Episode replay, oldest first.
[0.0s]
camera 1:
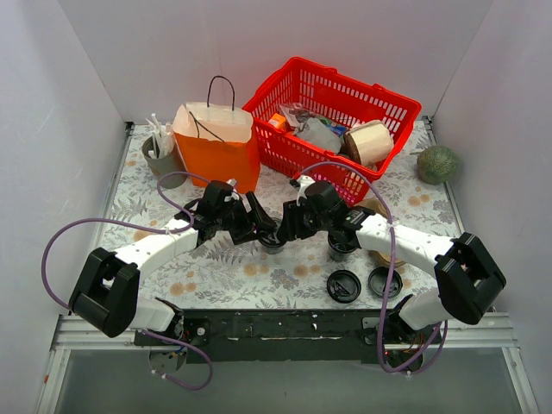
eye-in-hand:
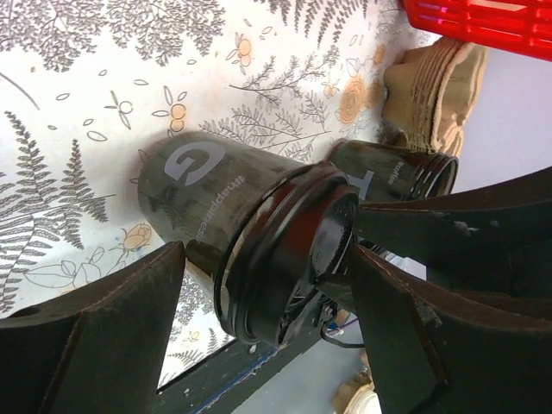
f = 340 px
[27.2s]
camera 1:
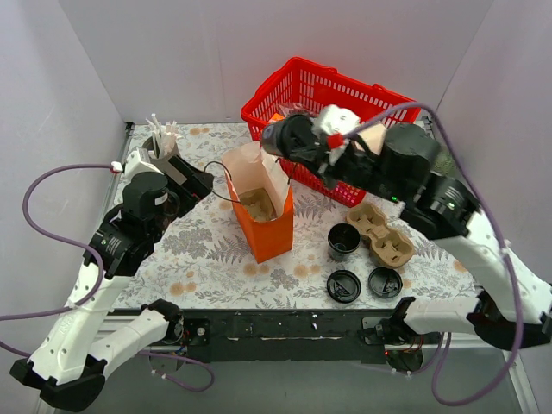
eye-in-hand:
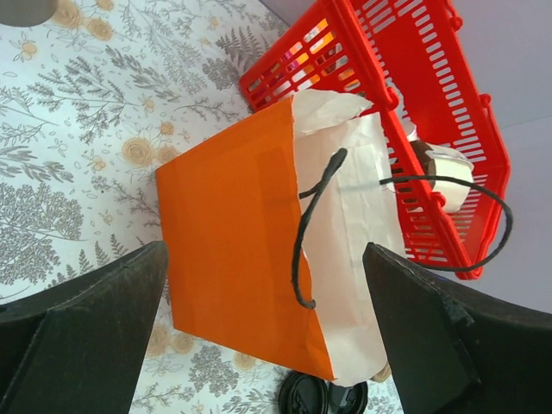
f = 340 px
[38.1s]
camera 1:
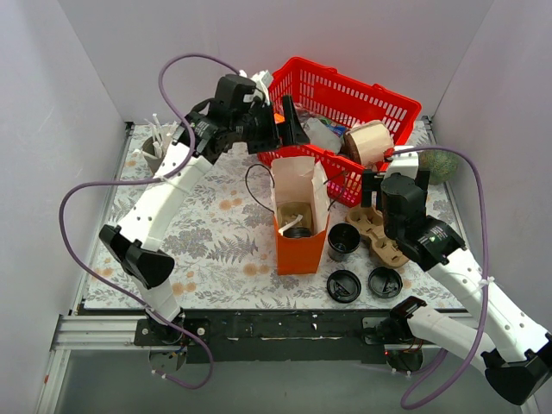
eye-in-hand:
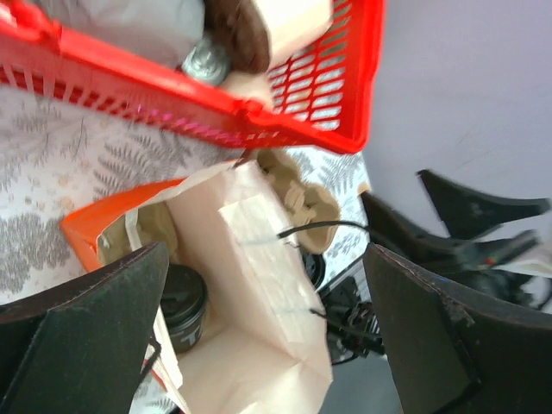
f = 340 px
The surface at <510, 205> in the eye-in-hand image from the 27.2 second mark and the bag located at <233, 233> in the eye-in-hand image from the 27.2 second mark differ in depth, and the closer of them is the bag located at <233, 233> in the eye-in-hand image from the 27.2 second mark.
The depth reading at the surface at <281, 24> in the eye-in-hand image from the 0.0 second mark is 0.227 meters.
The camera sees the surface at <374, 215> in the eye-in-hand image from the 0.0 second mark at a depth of 0.186 meters.
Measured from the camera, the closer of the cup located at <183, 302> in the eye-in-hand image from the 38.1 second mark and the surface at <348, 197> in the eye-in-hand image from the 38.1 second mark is the cup located at <183, 302> in the eye-in-hand image from the 38.1 second mark.
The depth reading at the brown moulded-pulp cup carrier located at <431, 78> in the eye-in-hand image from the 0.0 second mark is 0.308 meters.
